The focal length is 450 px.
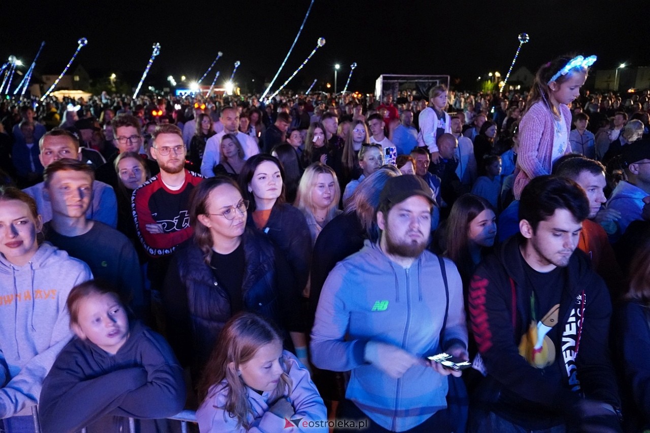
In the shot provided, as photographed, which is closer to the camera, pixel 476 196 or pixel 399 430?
pixel 399 430

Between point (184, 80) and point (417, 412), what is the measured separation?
223 feet

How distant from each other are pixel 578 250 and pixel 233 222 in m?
1.86

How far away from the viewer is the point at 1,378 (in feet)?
7.80

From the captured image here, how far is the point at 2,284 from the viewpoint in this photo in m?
2.41

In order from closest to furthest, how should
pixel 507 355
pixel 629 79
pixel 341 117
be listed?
pixel 507 355, pixel 341 117, pixel 629 79

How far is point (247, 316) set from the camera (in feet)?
7.25

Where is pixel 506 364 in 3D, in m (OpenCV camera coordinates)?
(0.85, 0.69, 2.09)

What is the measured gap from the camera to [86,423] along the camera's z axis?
2.09 meters

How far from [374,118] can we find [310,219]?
3651 mm

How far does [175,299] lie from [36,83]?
69602mm

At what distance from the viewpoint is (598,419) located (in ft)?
5.94

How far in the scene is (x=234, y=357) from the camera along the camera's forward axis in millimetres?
2109

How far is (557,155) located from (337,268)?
7.67 ft

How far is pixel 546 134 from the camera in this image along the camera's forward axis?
11.3ft

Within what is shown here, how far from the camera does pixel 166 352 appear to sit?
2.28m

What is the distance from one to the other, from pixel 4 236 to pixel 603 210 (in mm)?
3897

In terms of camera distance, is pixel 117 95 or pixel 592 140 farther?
pixel 117 95

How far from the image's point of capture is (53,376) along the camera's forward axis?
83.8 inches

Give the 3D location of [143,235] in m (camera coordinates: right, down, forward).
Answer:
(-1.48, 0.16, 3.63)

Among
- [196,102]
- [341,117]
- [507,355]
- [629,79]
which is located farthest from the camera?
[629,79]

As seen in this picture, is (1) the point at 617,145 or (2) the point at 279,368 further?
(1) the point at 617,145

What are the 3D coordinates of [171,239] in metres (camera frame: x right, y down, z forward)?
(-1.24, 0.19, 3.60)
